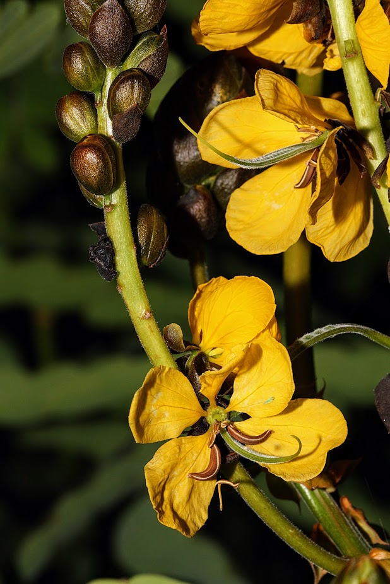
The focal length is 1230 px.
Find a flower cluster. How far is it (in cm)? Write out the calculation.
Pixel: (227, 405)
Opposite edges: (182, 531), (269, 287)
Size in pixels = √((269 − 182)² + (531 − 287)²) = 259 px
Real size ≈ 4.2 cm
Distance from the camera = focal length × real size / size in pixels = 1230 × 4.2 / 259 = 19.9 cm
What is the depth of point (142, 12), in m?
0.197
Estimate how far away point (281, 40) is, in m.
0.225
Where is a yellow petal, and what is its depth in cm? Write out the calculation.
Pixel: (307, 428)
Opposite edges: (251, 447), (346, 423)
Size in pixels = √((346 − 251)² + (447 − 423)²) = 98 px
Real size ≈ 1.6 cm
Distance from the camera = focal length × real size / size in pixels = 1230 × 1.6 / 98 = 20.1 cm
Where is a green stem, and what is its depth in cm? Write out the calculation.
Pixel: (127, 248)
Opposite edges: (106, 72), (154, 364)
Size in pixels = √((154 − 106)² + (364 − 72)²) = 296 px
Real size ≈ 4.8 cm
Distance from the camera = focal length × real size / size in pixels = 1230 × 4.8 / 296 = 19.9 cm
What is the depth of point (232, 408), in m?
0.202
